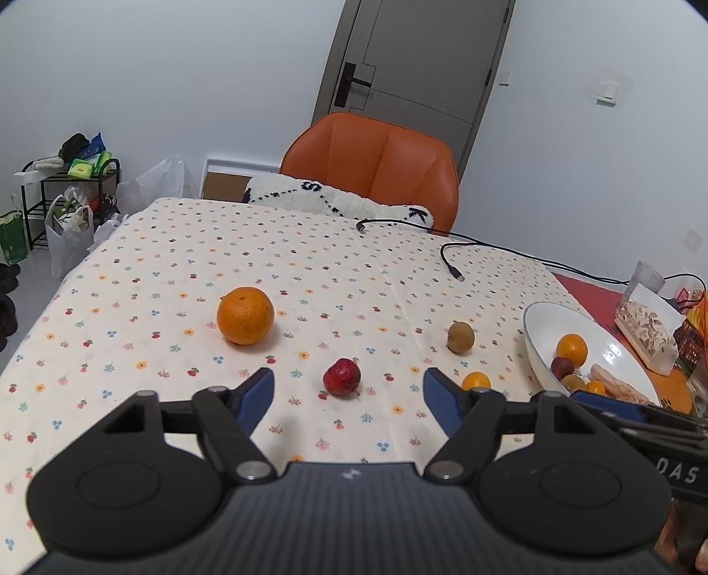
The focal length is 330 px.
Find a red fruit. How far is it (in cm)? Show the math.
Position in the image: (342, 377)
Endpoints: (334, 396), (350, 359)
Size in pixels = √((350 − 334)² + (396 − 359)²) = 40 px
Actual size ≈ 2.7 cm
Depth = focal length × actual size ÷ size in pixels = 330 × 2.7 ÷ 40 = 22.3 cm
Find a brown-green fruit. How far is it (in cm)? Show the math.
Position in the image: (460, 337)
Endpoints: (459, 354), (462, 321)
Size in pixels = √((462 − 459)² + (354 − 321)²) = 33 px
Actual size ≈ 3.0 cm
Depth = focal length × actual size ÷ size in pixels = 330 × 3.0 ÷ 33 = 30.0 cm
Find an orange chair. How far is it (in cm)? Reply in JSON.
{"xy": [376, 164], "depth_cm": 86.3}
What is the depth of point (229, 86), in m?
1.27
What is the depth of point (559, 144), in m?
1.03
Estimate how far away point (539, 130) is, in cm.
113.3
